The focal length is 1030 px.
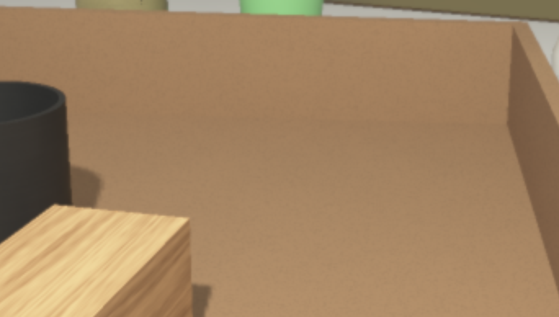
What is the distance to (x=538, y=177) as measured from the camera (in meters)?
0.546

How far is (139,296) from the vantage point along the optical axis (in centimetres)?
37.2

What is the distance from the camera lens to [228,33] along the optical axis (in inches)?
28.14

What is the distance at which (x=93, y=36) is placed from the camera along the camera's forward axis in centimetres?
72.7

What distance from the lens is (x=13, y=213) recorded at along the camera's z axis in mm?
475

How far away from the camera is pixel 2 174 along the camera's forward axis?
1.532ft

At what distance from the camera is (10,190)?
471 mm

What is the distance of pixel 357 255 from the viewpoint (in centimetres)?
51.7
